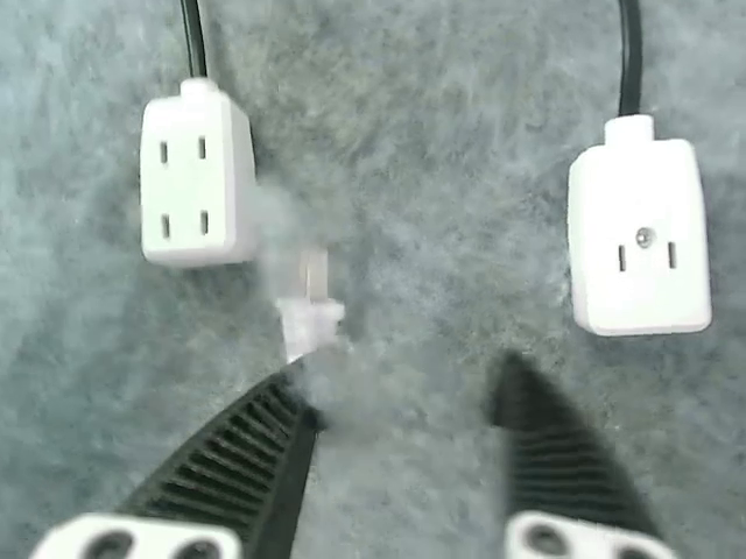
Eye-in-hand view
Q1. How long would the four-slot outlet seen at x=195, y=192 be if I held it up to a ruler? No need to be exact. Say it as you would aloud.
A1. Six centimetres

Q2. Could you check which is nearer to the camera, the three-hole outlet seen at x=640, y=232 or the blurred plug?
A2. The three-hole outlet

